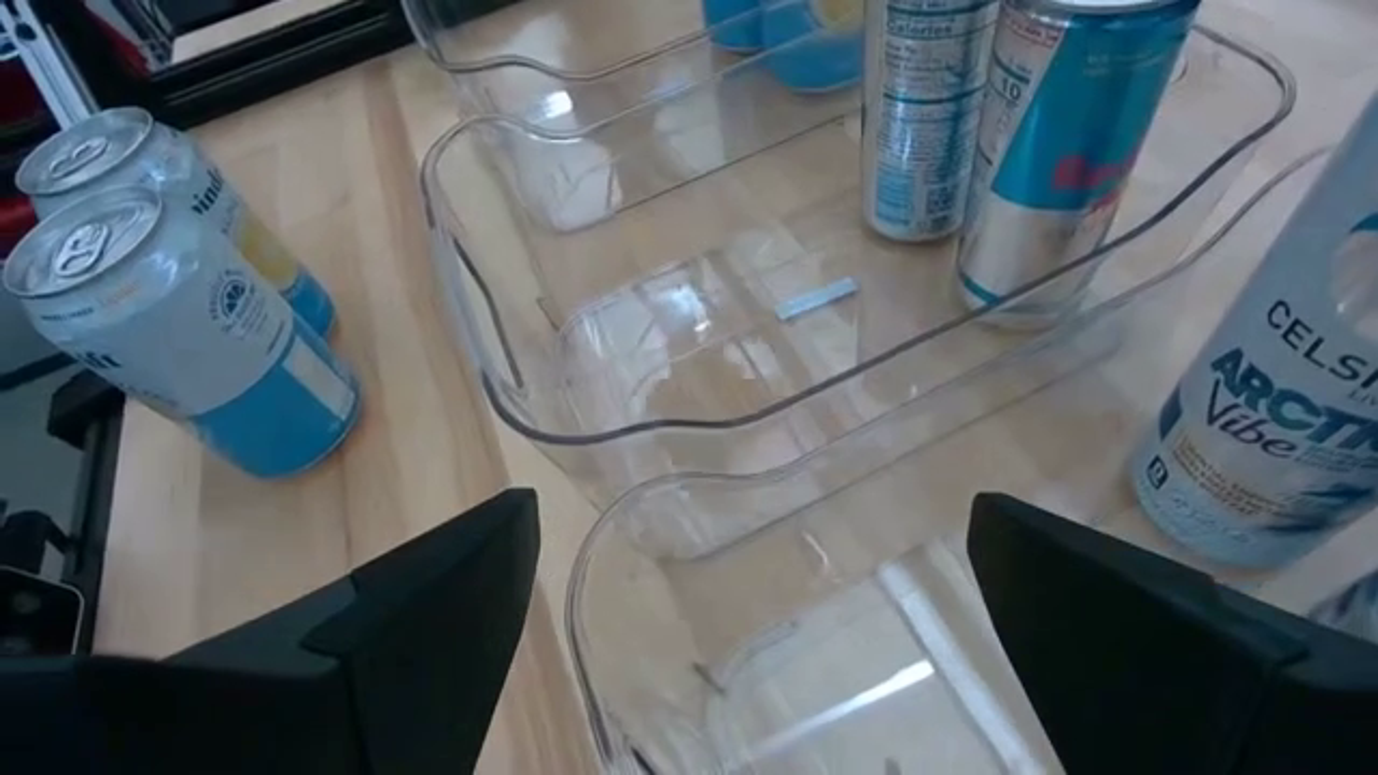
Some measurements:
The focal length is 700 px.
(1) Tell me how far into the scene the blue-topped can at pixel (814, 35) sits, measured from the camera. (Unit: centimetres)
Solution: Somewhere near 39.8 cm.
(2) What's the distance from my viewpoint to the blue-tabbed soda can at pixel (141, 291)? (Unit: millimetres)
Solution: Looks like 236 mm.
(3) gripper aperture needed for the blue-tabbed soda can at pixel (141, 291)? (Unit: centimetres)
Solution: 6.5 cm
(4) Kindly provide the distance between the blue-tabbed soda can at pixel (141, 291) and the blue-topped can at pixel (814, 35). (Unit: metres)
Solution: Around 0.349 m.
